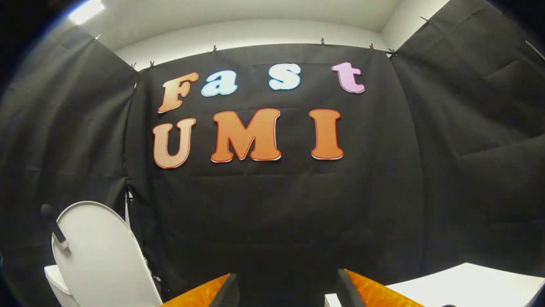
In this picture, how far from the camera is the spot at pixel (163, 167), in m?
1.247 m

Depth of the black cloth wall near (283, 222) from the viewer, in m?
1.070 m

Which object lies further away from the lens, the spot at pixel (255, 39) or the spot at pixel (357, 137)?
the spot at pixel (255, 39)

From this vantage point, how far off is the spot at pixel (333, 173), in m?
1.095 m

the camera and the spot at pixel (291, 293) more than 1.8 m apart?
nope

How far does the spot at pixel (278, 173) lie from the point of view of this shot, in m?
1.127 m

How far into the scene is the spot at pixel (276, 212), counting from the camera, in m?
1.088 m

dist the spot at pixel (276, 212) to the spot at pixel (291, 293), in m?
0.588 m

